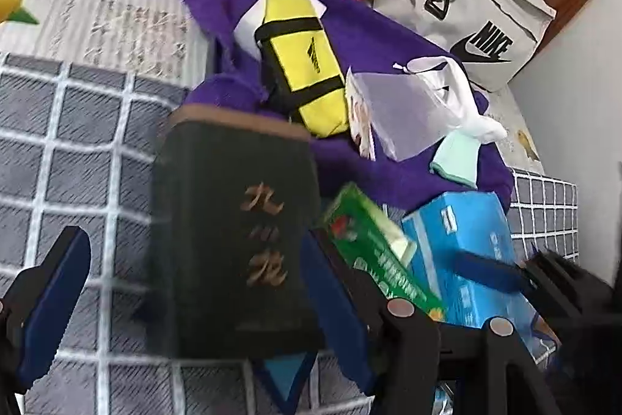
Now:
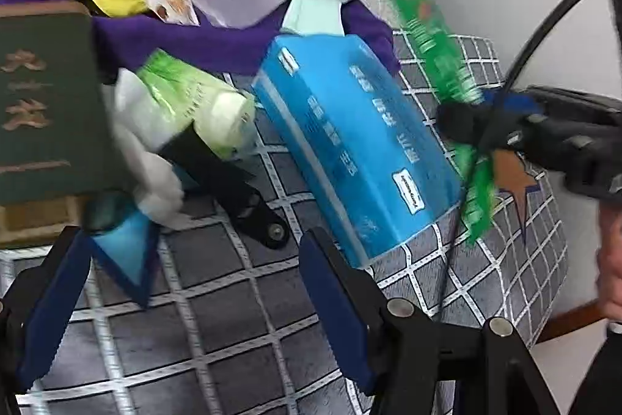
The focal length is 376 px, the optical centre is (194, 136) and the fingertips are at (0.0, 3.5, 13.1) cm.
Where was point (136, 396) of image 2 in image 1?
out of view
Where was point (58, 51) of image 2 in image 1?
[292, 191]
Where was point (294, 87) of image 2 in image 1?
[445, 244]
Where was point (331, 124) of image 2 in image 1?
[467, 288]
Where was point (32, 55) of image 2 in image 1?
[270, 192]
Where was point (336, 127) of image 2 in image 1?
[470, 292]
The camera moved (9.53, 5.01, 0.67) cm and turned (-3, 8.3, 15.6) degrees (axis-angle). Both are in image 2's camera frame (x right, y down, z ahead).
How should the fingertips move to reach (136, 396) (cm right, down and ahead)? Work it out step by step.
Match in image 1: out of view, so can't triangulate
Depth ≈ 14.9 cm
Right of the camera ≈ -2.8 cm
Down from the camera ≈ 12.7 cm
From the fingertips = (right, down, depth) - fingertips = (-2.8, 12.7, 14.9) - (0.0, 3.5, 13.1) = (-2.8, 9.2, 1.8) cm
If I closed now, would that point be between the fingertips? no
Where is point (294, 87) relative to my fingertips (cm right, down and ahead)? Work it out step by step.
Match in image 1: (445, 244)
Lens distortion: too large to triangulate
Depth ≈ 23.8 cm
Right of the camera ≈ 6.5 cm
Down from the camera ≈ -3.2 cm
From the fingertips = (right, down, depth) - fingertips = (6.5, -3.2, 23.8) - (0.0, 3.5, 13.1) = (6.5, -6.7, 10.7) cm
If I closed now, would that point be between the fingertips? no
